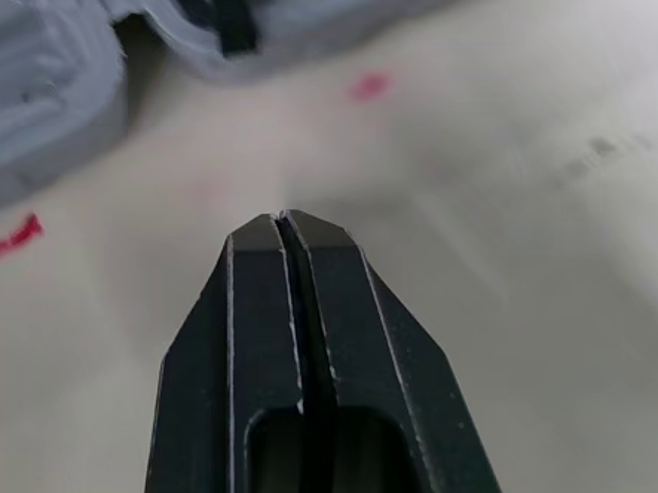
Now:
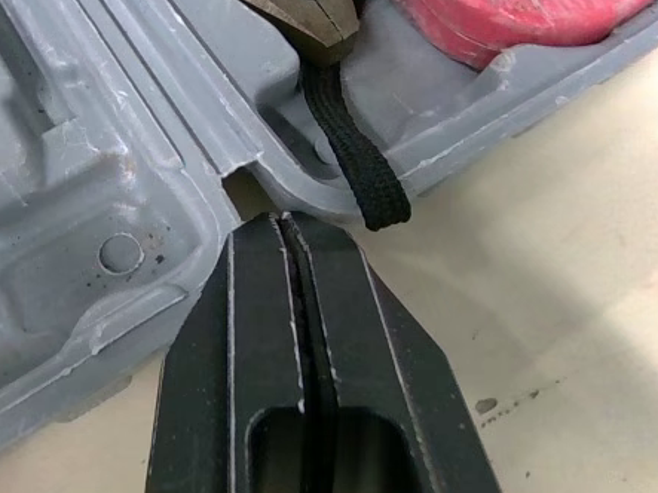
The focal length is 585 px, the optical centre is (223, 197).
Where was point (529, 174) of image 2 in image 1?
[419, 49]
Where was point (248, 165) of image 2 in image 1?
[141, 14]
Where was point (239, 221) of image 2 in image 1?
[121, 55]
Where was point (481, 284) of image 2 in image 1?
[356, 139]
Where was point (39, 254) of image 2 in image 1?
out of view
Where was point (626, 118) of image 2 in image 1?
[524, 4]
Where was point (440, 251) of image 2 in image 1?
[322, 110]
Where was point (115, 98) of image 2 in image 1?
out of view
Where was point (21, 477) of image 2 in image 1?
out of view
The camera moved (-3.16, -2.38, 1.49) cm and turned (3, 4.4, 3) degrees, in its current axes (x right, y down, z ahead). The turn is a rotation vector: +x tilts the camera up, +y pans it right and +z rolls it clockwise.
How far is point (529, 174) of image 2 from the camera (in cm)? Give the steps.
Same point in image 1: (419, 49)
Lens distortion: small
Corrected for the turn = (419, 49) rotated by (-3, -4.4, -3) degrees = (361, 75)
Parallax in x = 361 - 529 = -168 px
Pixels from centre = 361 - 223 = 138 px
Depth = (focal length · move right - pixels from centre · move ahead) / parallax = (585 · (-3.16) - 138 · 1.49) / (-168) = (-1848.6 - 205.62) / (-168) = -2054.22 / (-168) = 12.2 cm
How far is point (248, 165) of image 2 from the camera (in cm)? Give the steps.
Same point in image 1: (141, 14)
Lens distortion: small
Corrected for the turn = (141, 14) rotated by (-3, -4.4, -3) degrees = (87, 50)
Parallax in x = 87 - 248 = -161 px
Pixels from centre = 87 - 223 = -136 px
Depth = (focal length · move right - pixels from centre · move ahead) / parallax = (585 · (-3.16) - (-136) · 1.49) / (-161) = (-1848.6 - (-202.64)) / (-161) = -1645.96 / (-161) = 10.2 cm
